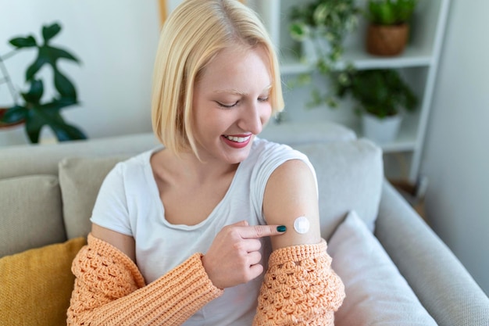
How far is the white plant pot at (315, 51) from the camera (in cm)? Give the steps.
Endpoints: (301, 49), (330, 49)
True span ≈ 13.4 cm
Apparent span = 330 - 301 = 29 px
Focal length ≈ 400 px
Depth = focal length · true span / apparent span = 400 · 13.4 / 29 = 184.8 cm
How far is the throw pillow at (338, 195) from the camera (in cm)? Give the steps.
Endpoints: (327, 142), (327, 241)
True span ≈ 31.4 cm
Apparent span = 241 - 142 = 99 px
Depth = focal length · true span / apparent span = 400 · 31.4 / 99 = 126.9 cm
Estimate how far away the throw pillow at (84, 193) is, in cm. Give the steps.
Endpoints: (84, 157), (84, 236)
True span ≈ 24.3 cm
Apparent span = 236 - 157 = 79 px
Depth = focal length · true span / apparent span = 400 · 24.3 / 79 = 123.0 cm
